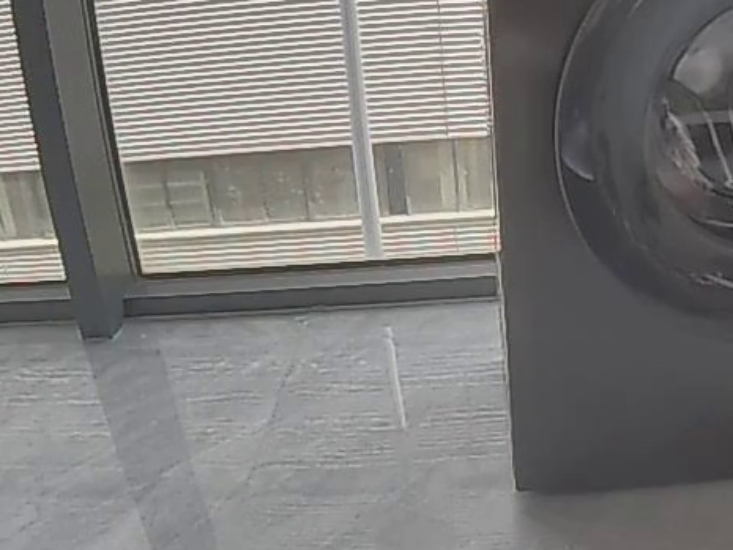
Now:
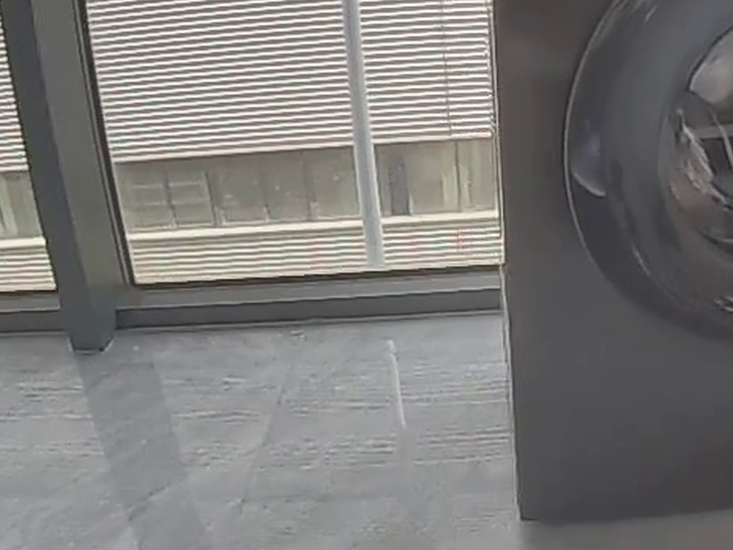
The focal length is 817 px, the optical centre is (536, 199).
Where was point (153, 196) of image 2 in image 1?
[155, 196]
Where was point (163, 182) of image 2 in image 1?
[164, 182]
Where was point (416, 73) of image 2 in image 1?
[411, 71]
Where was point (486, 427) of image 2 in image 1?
[482, 407]
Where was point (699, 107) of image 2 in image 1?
[683, 96]
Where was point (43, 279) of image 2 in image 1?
[51, 271]
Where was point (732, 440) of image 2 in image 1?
[717, 413]
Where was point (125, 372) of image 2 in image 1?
[132, 359]
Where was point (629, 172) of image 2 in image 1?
[616, 155]
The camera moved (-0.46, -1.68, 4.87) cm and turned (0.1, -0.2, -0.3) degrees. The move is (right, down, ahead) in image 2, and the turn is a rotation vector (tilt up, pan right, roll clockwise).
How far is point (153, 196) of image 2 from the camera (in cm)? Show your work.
In image 1: (155, 196)
Lens distortion: too large to triangulate
Depth by eye: about 143.5 cm
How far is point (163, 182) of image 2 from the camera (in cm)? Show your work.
In image 1: (164, 182)
Lens distortion: too large to triangulate
Depth by eye: about 142.9 cm
